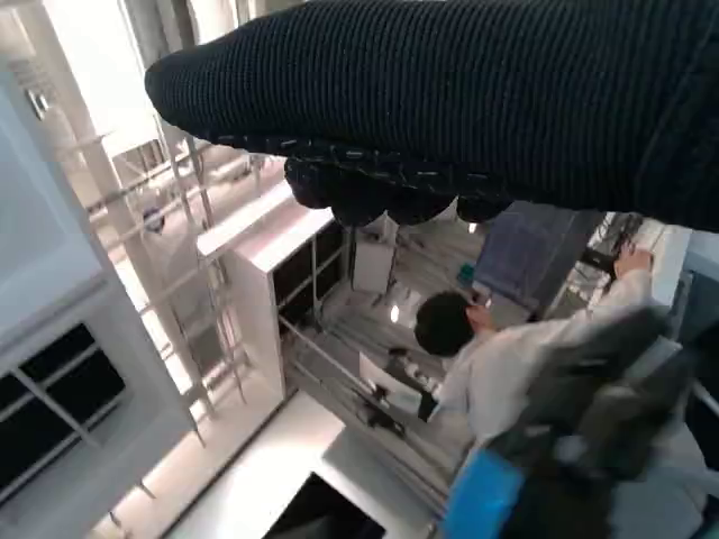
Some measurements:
| glove position in the image | (472, 101) |
| depth reading for pixel (474, 129) | 6.1cm. |
